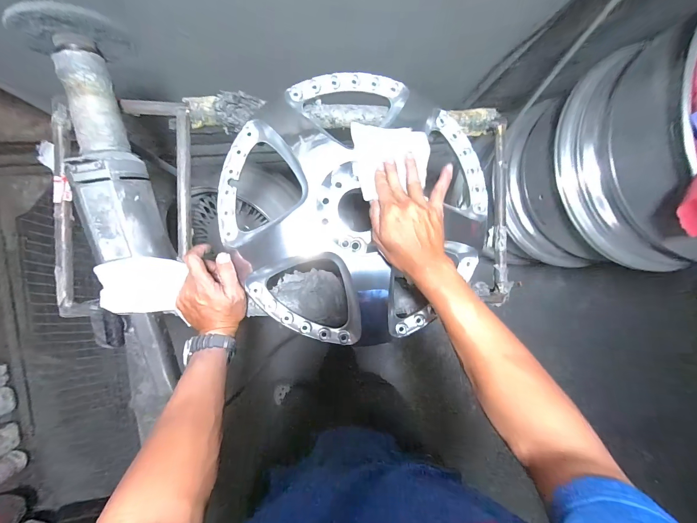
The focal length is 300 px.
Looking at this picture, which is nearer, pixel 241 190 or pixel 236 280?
pixel 236 280

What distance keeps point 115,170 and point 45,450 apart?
1289mm

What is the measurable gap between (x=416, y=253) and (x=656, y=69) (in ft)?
1.627

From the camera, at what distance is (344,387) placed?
1.072m

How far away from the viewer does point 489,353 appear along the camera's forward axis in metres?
0.330

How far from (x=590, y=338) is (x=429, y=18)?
1296 millimetres

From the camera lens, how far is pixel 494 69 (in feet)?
2.440

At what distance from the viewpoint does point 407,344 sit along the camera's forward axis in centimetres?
120.4

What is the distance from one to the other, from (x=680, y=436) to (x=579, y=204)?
1.035 metres

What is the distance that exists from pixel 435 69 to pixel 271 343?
3.345 ft

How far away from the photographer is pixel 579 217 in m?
0.614

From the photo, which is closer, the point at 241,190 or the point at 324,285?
the point at 324,285

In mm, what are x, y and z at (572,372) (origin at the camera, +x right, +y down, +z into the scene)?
(1003, 495, 1319)

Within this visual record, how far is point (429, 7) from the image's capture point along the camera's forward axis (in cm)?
64.7

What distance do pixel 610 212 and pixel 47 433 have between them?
1794 millimetres

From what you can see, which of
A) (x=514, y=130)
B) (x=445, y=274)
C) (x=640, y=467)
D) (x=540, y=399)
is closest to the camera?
(x=540, y=399)

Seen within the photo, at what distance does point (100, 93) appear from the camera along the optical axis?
15.63 inches

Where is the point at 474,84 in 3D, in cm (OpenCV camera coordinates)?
(32.6, -45.8, 76.4)

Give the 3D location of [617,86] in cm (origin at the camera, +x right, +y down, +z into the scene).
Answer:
(49.0, -31.8, 53.8)

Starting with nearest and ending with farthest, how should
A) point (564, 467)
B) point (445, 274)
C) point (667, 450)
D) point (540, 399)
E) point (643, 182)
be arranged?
point (564, 467) → point (540, 399) → point (445, 274) → point (643, 182) → point (667, 450)

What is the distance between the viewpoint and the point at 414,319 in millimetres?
480

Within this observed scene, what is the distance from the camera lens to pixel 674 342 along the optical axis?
1.072 meters

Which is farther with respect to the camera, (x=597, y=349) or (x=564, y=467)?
(x=597, y=349)
